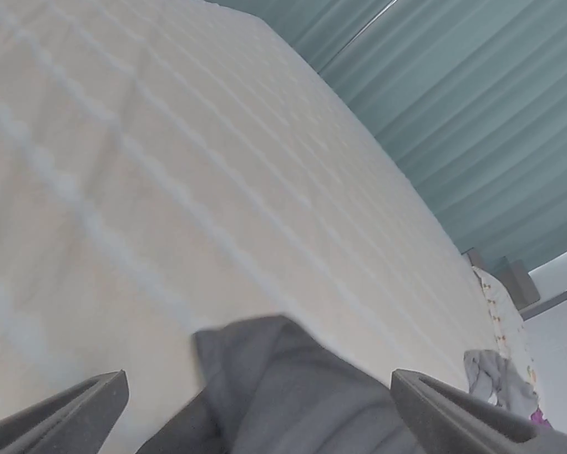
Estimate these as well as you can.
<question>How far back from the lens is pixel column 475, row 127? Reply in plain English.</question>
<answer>The camera is 1.3 meters from pixel column 475, row 127.</answer>
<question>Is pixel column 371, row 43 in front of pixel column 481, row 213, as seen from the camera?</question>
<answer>yes</answer>
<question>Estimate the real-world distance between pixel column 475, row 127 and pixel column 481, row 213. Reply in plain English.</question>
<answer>I'd say 0.5 meters.</answer>
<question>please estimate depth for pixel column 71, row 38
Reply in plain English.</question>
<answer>Depth: 0.2 meters.</answer>
